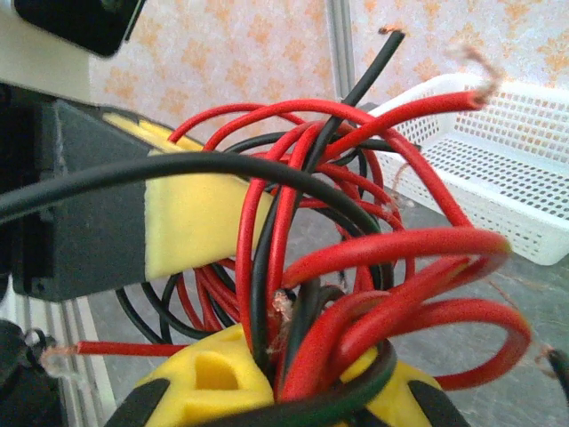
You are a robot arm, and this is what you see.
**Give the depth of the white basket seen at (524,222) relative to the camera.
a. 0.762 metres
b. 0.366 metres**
b. 0.366 metres

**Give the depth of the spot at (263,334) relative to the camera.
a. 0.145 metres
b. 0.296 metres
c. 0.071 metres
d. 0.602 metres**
c. 0.071 metres

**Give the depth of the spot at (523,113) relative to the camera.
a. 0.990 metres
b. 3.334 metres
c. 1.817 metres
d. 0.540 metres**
d. 0.540 metres

